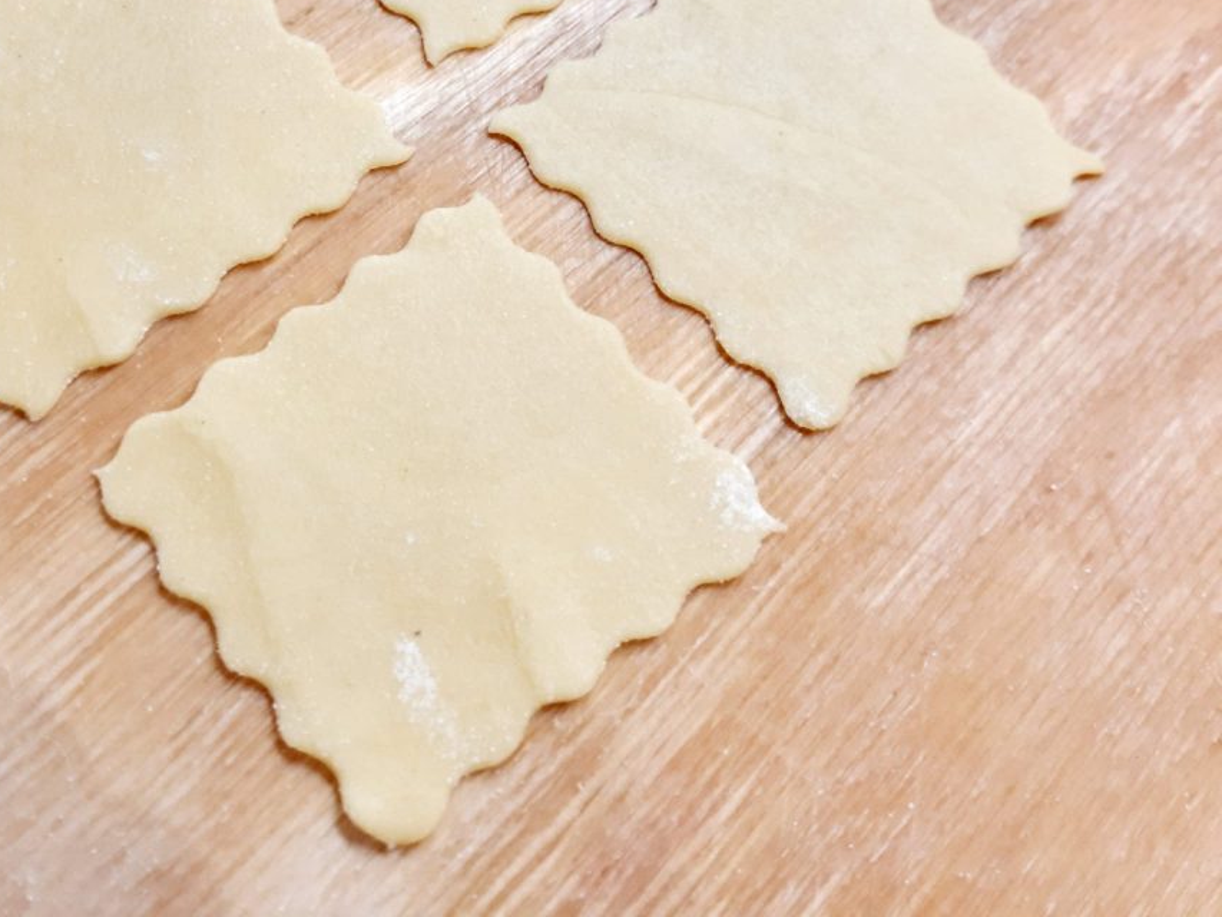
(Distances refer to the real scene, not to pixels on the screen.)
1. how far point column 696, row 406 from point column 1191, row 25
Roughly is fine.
approx 4 inches
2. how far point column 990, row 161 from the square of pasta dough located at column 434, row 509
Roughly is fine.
approx 3 inches
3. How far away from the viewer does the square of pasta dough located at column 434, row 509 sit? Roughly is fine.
The camera is 10 inches from the square of pasta dough located at column 434, row 509.
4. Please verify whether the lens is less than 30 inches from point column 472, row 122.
Yes.
